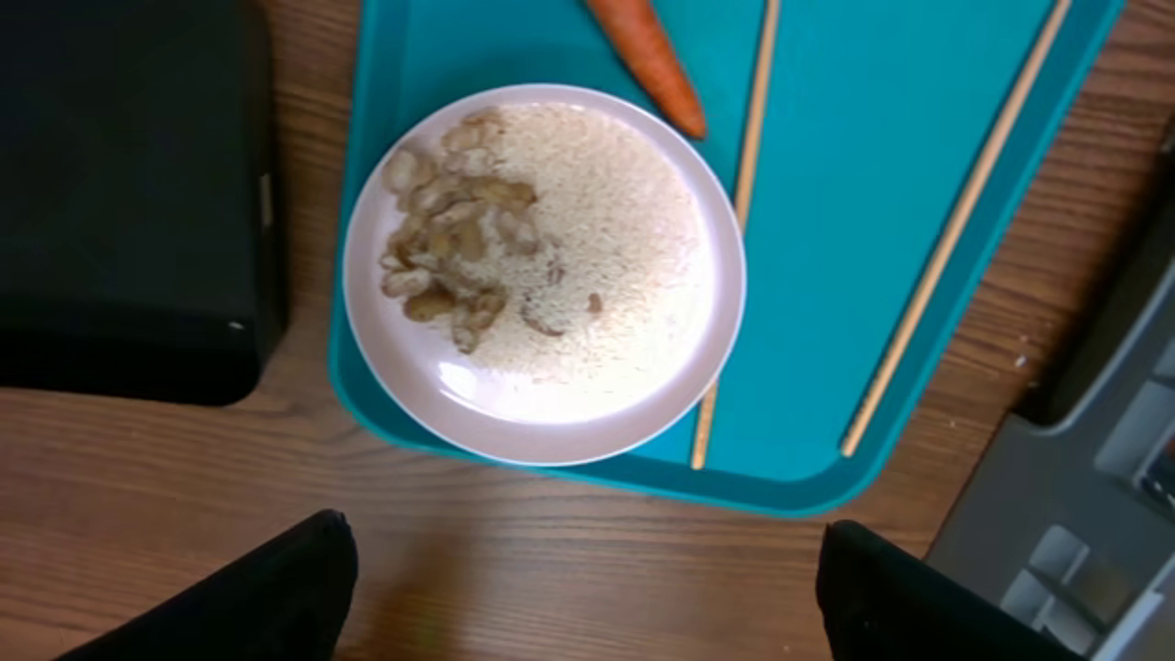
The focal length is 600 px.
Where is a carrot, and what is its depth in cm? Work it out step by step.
Pixel: (658, 56)
Opposite edges: (635, 74), (673, 51)
Size in pixels = sqrt((673 - 635)^2 + (74 - 51)^2) = 44 px
Actual size: about 1.8 cm
Depth = focal length * actual size / size in pixels = 600 * 1.8 / 44 = 24.5 cm
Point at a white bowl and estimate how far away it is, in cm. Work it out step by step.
Pixel: (450, 395)
Opposite edges: (344, 275), (746, 275)
Size in pixels = 746 - 344 = 402 px
Actual size: about 18.5 cm
Depth = focal length * actual size / size in pixels = 600 * 18.5 / 402 = 27.6 cm
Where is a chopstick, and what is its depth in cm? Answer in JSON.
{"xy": [753, 131], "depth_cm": 26.8}
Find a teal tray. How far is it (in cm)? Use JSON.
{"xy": [900, 67], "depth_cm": 26.4}
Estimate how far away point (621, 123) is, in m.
0.261
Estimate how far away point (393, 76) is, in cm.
25.5
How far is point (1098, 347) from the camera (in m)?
0.306
